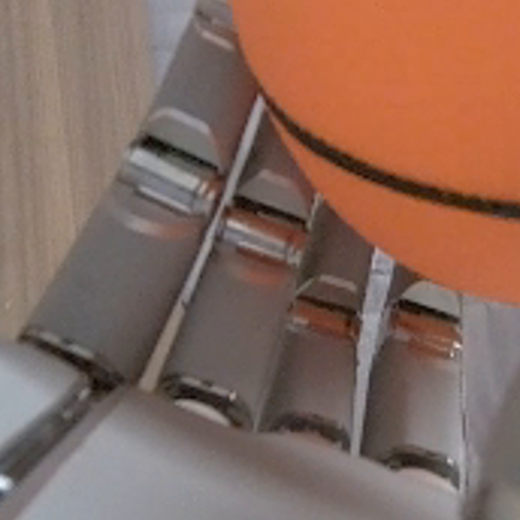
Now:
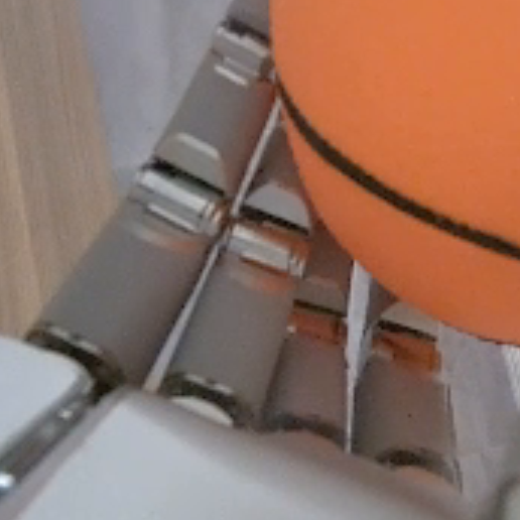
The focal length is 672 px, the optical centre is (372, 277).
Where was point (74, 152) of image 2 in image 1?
out of view
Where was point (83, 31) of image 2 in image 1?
out of view
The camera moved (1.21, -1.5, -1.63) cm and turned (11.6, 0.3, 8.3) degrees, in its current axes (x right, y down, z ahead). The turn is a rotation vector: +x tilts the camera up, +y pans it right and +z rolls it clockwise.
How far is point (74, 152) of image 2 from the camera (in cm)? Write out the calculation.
Same point in image 1: out of view, so can't triangulate
Depth ≈ 46.8 cm
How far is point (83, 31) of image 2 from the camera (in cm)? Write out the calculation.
Same point in image 1: out of view, so can't triangulate
Depth ≈ 56.2 cm
